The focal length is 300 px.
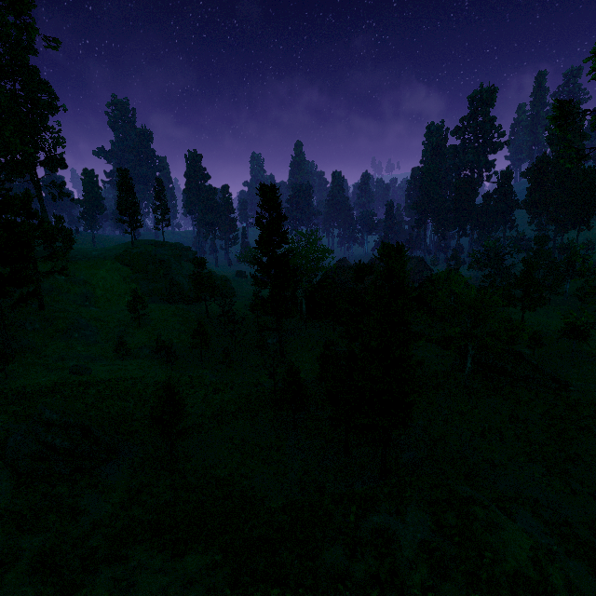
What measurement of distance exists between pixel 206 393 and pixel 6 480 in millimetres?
17312

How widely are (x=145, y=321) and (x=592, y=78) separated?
183 ft

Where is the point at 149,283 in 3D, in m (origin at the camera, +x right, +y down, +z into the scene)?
(-29.39, -2.86, 58.97)

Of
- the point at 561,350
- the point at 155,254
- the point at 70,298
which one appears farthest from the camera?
the point at 155,254

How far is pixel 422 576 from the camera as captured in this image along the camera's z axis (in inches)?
397

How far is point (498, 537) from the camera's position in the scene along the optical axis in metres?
11.4

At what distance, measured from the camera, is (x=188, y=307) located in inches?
2368

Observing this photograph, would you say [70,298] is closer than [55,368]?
No

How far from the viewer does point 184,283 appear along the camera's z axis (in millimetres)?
63031

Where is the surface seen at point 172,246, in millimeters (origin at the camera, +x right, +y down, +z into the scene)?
(-31077, -12824, 73938)

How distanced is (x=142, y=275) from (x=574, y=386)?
219 ft

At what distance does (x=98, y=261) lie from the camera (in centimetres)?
5816

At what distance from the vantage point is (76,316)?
44531 millimetres

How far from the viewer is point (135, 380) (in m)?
33.7

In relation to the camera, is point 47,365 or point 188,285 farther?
point 188,285

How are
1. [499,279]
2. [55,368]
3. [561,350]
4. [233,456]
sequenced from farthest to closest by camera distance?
[499,279]
[561,350]
[55,368]
[233,456]

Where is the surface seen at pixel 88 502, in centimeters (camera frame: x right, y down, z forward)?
(-1220, 1188, 1731)

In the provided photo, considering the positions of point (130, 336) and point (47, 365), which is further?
point (130, 336)

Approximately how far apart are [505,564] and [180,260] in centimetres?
7634

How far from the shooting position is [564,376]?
3234 centimetres

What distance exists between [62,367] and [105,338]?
8790 mm

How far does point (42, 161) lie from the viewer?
58.2 m

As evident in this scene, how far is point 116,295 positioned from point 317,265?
123ft
